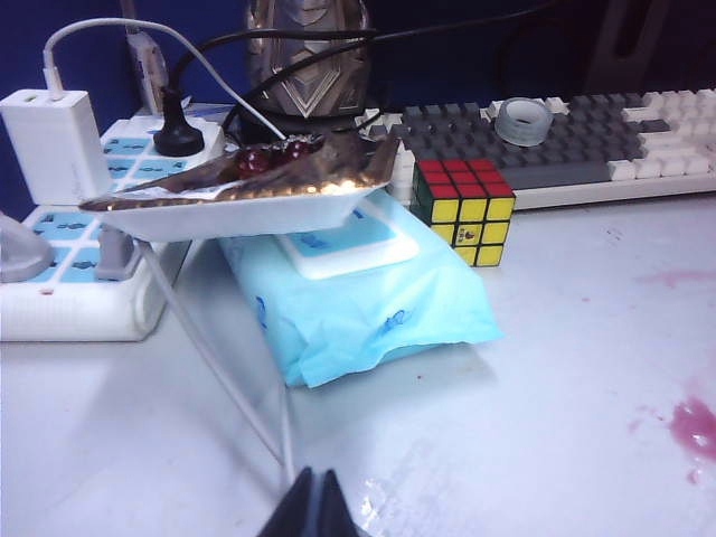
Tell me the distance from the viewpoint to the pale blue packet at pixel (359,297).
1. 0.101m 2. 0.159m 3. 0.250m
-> 3
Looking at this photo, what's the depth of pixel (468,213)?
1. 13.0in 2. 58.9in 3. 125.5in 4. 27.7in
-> 1
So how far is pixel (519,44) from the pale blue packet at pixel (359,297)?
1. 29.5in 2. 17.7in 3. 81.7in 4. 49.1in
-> 2
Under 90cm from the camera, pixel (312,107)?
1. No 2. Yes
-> 2
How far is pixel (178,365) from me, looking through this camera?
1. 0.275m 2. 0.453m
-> 1
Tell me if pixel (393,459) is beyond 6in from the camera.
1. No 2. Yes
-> 2
